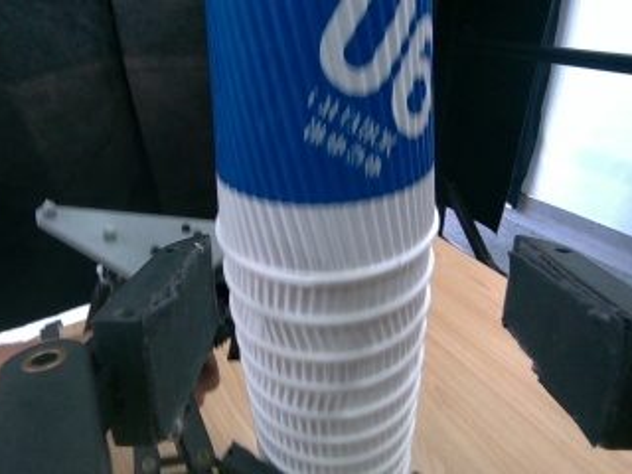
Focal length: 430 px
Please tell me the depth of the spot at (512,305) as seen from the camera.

0.09 meters, roughly.

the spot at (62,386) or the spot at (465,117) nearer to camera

The spot at (62,386) sits closer.

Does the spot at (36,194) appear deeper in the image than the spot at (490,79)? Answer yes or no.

no

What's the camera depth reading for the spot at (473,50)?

It's about 1.38 meters away.

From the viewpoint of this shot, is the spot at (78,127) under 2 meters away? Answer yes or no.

yes

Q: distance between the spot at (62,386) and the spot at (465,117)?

1.62 meters

